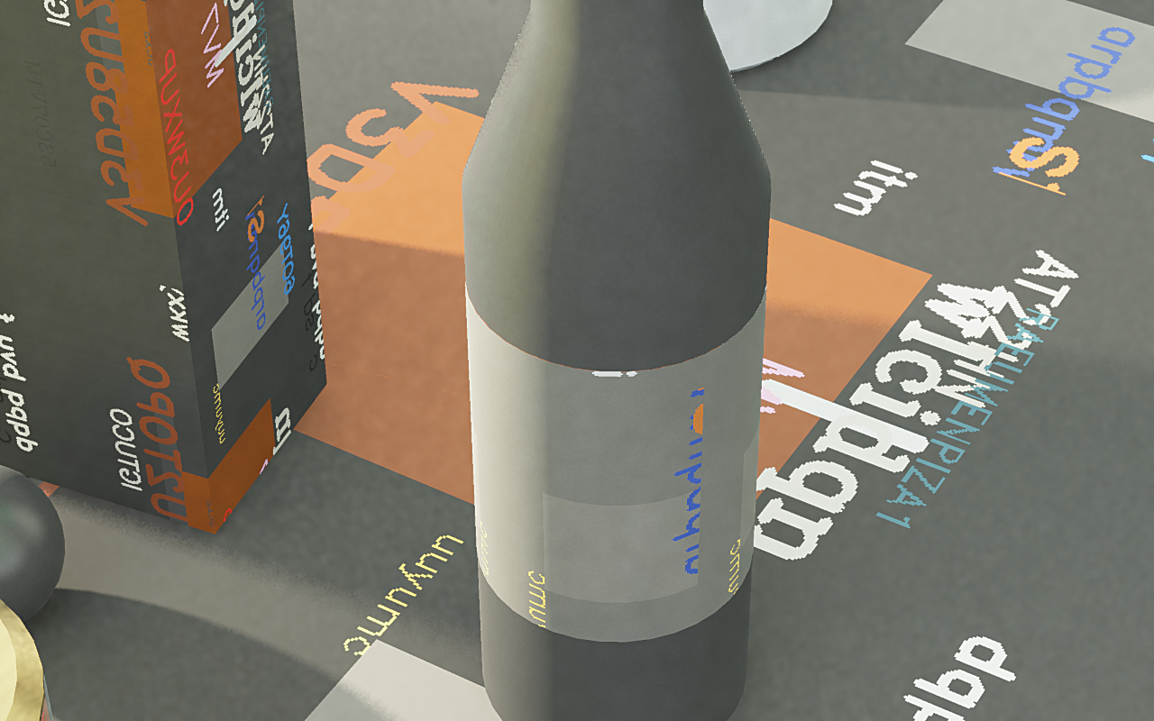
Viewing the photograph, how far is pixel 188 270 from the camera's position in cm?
59.7

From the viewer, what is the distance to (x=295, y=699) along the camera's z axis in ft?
1.992

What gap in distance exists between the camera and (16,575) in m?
0.601

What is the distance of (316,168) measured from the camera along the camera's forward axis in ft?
2.485

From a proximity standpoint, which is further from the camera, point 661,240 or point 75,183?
point 75,183

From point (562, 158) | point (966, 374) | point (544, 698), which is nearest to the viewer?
point (562, 158)

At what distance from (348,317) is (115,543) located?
0.319ft

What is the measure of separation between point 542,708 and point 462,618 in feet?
0.154

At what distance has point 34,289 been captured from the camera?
617mm

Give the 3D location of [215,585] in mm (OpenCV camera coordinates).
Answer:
(-85, 53, 634)

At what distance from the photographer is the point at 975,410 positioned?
67.9 cm

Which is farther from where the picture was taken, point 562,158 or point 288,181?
point 288,181

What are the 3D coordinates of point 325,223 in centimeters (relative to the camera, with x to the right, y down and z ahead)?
(-6.9, -3.7, 73.8)

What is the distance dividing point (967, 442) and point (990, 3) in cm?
19.8

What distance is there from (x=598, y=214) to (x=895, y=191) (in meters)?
0.265

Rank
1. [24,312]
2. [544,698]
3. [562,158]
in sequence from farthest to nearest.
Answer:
1. [24,312]
2. [544,698]
3. [562,158]

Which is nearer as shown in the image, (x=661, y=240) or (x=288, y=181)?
(x=661, y=240)

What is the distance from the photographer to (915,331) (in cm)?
70.3

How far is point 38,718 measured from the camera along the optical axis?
18.20 inches

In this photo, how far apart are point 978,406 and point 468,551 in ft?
0.449

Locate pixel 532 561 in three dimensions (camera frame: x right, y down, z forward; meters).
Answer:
(-0.009, 0.042, 0.557)

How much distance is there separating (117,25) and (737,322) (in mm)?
143

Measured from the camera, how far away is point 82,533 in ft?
2.125
